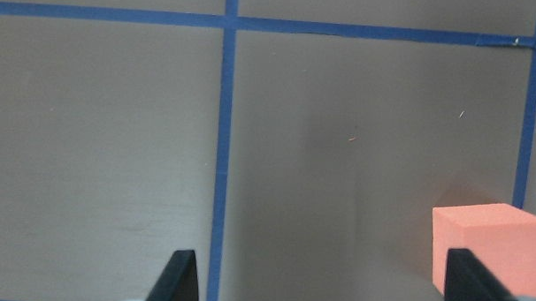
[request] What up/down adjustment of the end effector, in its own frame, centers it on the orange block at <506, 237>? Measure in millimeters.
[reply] 37 mm down.
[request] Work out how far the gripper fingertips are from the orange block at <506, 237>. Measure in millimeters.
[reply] About 178 mm.
